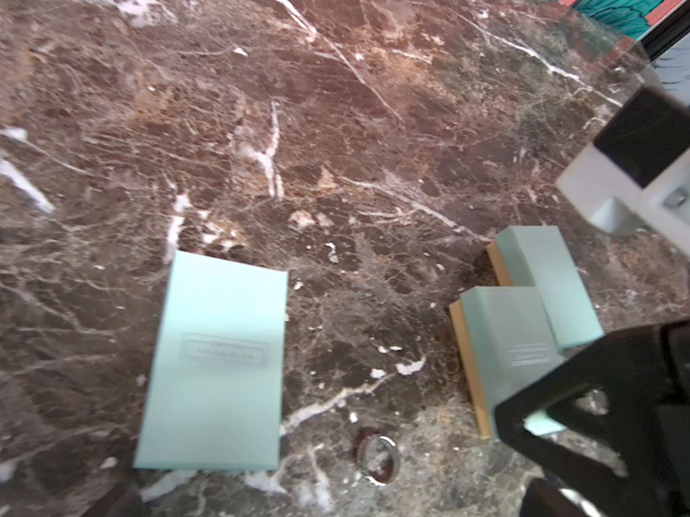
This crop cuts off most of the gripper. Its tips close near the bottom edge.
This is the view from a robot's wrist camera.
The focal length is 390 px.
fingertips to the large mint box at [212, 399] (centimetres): 7.2
